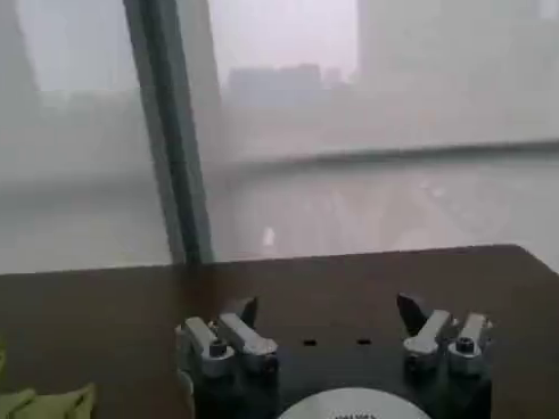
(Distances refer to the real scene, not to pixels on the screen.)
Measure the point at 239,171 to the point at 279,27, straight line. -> 11.7 in
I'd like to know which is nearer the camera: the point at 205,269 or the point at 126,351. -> the point at 126,351
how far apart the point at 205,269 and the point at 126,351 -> 8.5 in
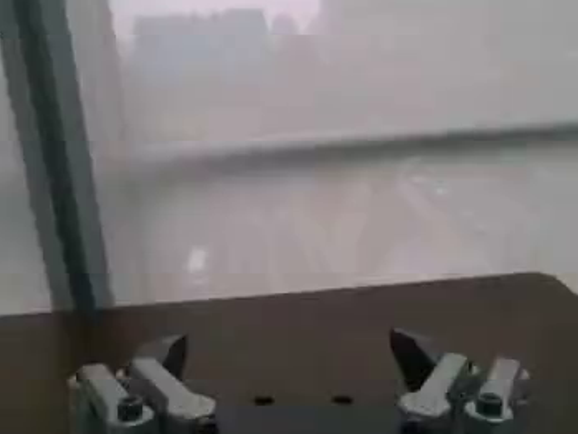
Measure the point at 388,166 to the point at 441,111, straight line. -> 4.4 in
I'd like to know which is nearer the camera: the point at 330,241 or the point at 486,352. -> the point at 486,352
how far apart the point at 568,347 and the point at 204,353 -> 13.9 in
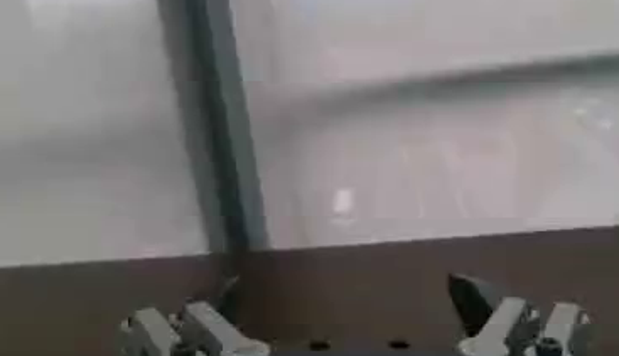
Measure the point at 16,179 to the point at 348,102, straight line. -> 20.7 in
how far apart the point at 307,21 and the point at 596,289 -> 18.9 in
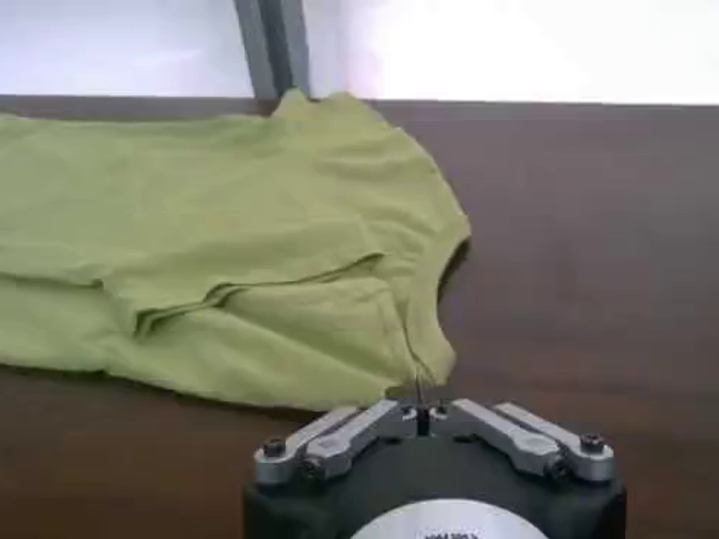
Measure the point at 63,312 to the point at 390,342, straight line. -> 8.8 in
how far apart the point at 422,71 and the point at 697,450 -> 26.1 in
